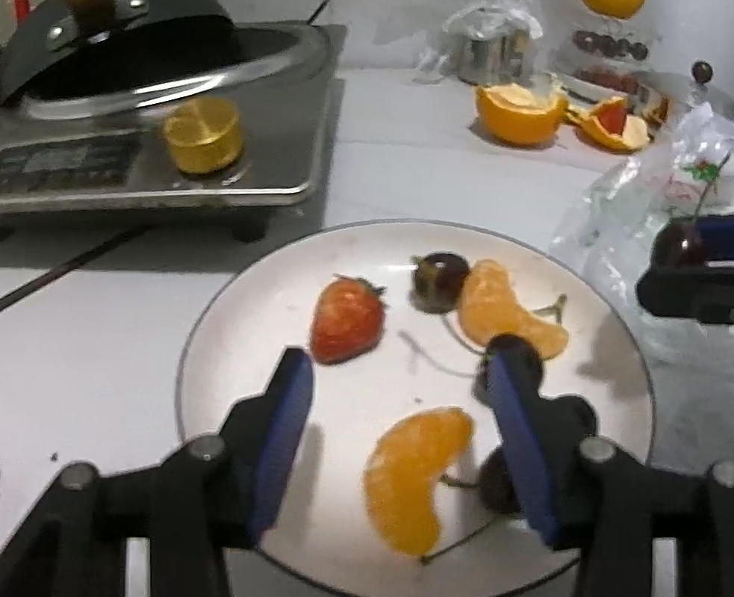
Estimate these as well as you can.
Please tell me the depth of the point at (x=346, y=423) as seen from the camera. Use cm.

17.8 centimetres.

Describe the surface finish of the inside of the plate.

Smooth, glossy and plain

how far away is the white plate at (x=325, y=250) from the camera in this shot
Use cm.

23.0 centimetres.

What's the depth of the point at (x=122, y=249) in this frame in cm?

27.5 centimetres.

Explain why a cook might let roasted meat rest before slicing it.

Resting helps the meat keep more of its juices when it is cut.

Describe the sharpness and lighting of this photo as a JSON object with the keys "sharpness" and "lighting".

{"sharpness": "somewhat soft", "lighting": "indoor"}

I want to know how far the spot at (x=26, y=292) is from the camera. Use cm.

23.8 centimetres.

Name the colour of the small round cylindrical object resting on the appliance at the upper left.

Shiny gold

